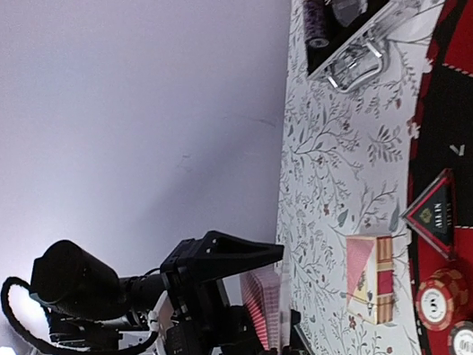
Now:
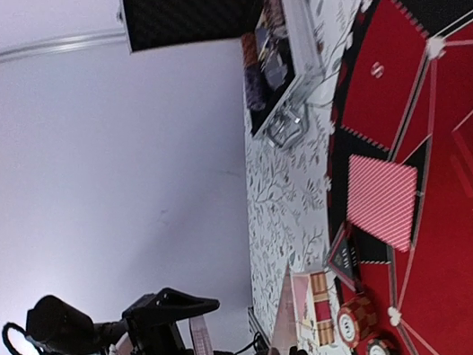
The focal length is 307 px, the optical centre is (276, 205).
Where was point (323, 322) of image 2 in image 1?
[384, 296]
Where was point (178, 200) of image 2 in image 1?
[203, 146]
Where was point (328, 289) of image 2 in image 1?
[393, 257]
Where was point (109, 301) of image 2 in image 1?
[116, 252]
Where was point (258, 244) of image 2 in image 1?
[292, 200]
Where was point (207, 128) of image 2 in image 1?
[244, 70]
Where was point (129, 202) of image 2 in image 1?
[149, 144]
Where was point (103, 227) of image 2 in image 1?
[117, 170]
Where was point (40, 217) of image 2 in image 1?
[47, 155]
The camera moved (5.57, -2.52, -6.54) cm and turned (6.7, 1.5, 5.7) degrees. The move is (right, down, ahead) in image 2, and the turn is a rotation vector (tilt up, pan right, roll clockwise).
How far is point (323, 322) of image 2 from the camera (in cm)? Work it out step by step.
Same point in image 1: (384, 296)
Lens distortion: too large to triangulate
Depth: about 34.2 cm
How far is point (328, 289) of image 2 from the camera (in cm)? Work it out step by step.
Same point in image 1: (393, 257)
Lens distortion: too large to triangulate
Depth: about 35.0 cm
